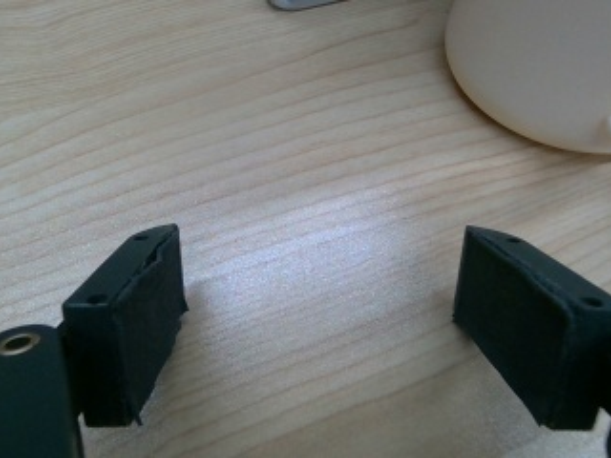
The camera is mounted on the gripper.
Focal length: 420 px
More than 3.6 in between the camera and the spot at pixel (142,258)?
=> No
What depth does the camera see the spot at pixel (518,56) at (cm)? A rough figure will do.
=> 12 cm
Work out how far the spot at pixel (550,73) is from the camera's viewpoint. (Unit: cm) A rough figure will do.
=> 12 cm
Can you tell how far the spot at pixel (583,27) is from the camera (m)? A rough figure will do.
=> 0.10 m
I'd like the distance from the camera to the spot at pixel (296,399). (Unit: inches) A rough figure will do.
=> 4 in
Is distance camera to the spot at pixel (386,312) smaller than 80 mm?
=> No
